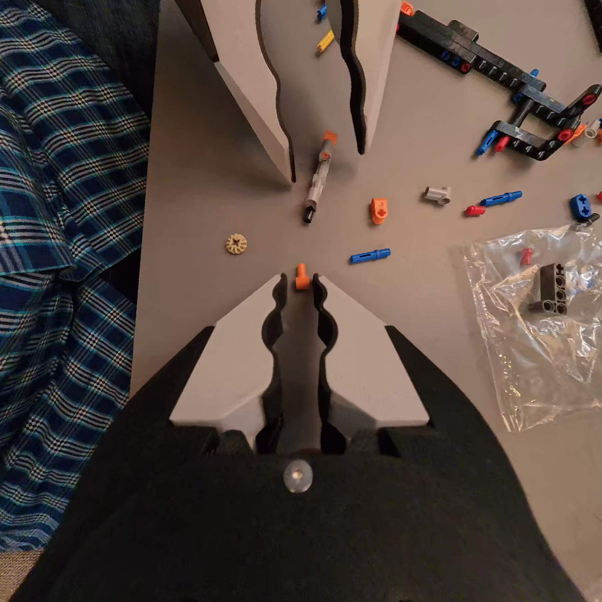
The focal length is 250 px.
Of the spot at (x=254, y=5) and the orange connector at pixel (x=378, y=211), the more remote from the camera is the orange connector at pixel (x=378, y=211).
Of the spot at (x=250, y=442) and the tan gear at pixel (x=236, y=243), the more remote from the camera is the tan gear at pixel (x=236, y=243).
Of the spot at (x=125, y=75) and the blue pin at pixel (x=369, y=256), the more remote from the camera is the spot at (x=125, y=75).
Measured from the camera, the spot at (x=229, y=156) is 16.6 cm away.
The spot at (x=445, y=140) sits 16.9 cm from the camera.
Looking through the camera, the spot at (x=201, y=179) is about 16.4 cm away.
